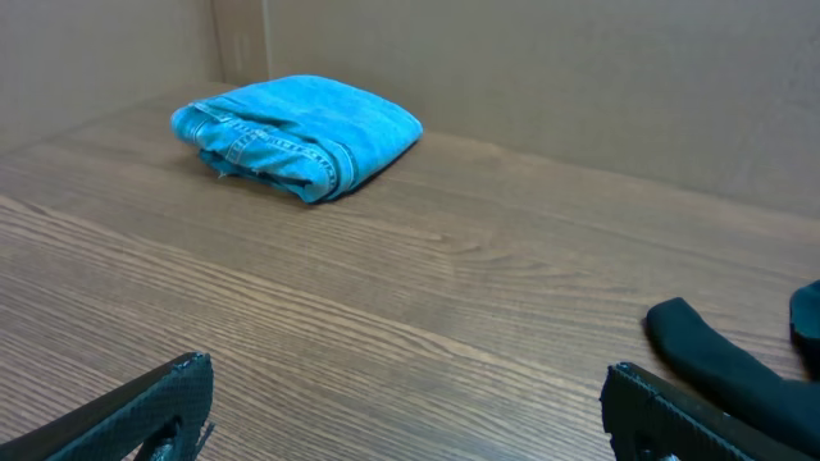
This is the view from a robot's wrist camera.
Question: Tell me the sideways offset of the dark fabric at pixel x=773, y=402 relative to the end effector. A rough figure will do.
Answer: Right by 0.23 m.

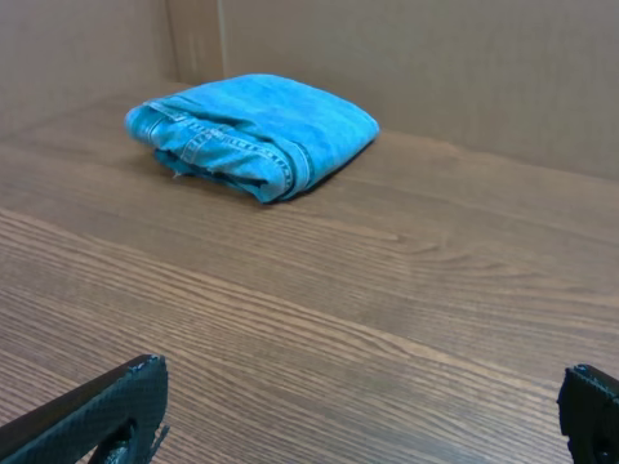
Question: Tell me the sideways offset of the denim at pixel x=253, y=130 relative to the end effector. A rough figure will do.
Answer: Left by 0.12 m.

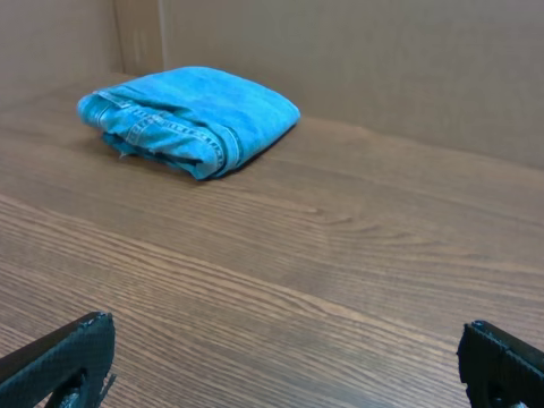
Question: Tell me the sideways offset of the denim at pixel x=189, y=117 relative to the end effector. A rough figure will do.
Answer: Left by 0.12 m.

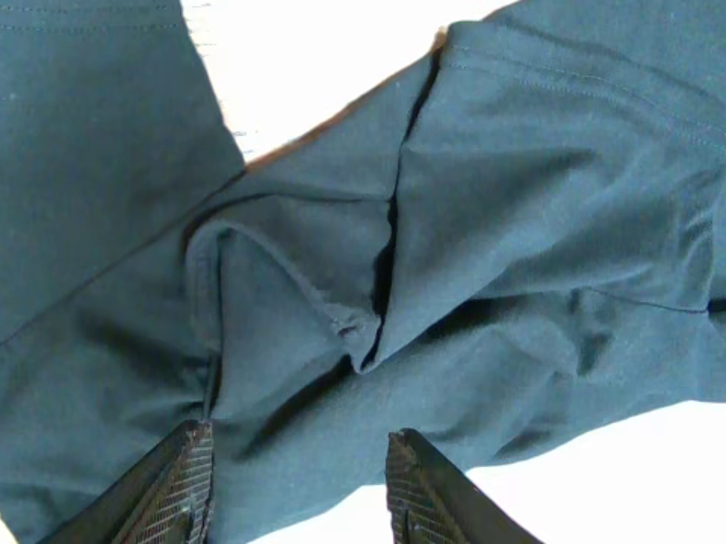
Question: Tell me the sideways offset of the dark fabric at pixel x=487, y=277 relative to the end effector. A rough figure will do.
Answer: Right by 0.09 m.

